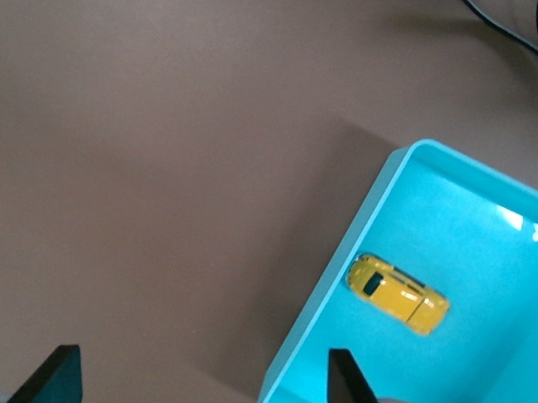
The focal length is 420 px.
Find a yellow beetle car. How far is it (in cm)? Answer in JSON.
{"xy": [375, 279], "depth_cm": 42.2}
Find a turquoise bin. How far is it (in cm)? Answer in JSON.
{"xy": [471, 232], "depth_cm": 43.5}
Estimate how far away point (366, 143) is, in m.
0.435
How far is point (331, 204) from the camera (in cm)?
45.0
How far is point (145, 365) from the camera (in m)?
0.513
